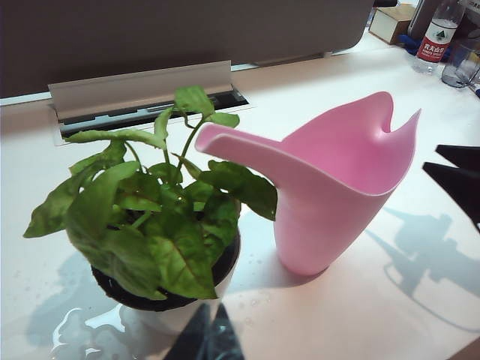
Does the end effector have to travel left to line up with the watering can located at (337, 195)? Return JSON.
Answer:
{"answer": false}
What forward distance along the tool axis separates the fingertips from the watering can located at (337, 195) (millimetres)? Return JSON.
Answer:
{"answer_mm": 190}
